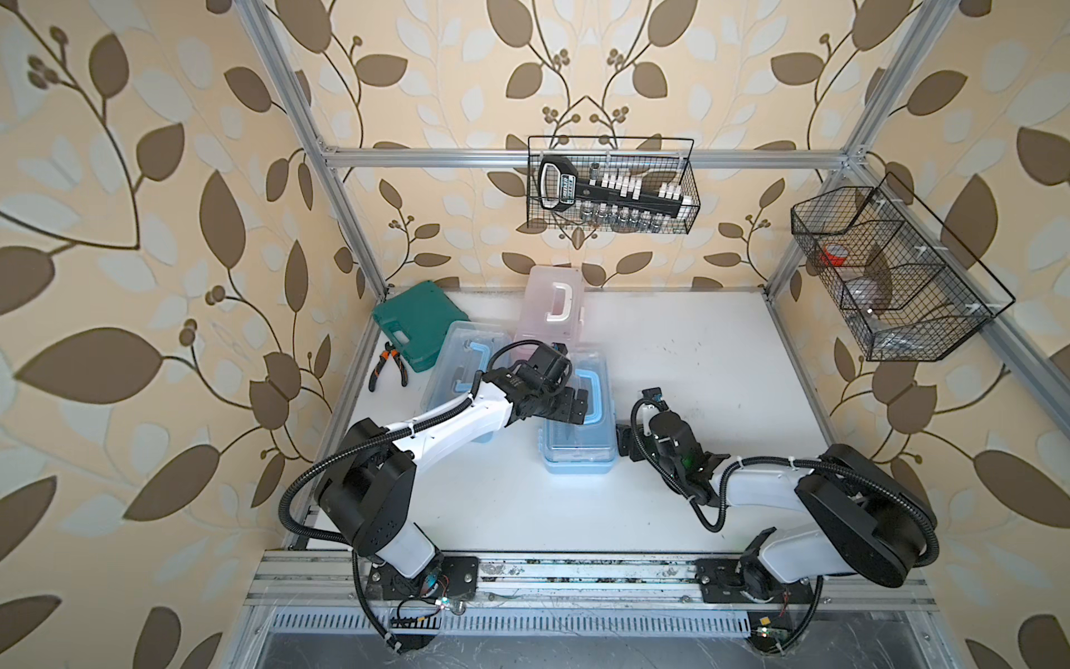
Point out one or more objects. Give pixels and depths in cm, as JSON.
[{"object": "red tape roll", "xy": [833, 254], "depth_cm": 82.0}, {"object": "green plastic tool case", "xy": [424, 314], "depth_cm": 111.2}]
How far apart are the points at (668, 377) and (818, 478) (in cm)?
60.9
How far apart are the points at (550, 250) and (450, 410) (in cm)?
72.4
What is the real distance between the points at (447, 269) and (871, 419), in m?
1.110
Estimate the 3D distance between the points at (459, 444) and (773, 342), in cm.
93.3
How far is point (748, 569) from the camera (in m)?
0.660
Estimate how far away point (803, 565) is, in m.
0.568
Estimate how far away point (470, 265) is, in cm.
119.9
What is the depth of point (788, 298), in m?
1.199
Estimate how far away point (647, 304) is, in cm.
120.3
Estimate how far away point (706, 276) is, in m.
1.213
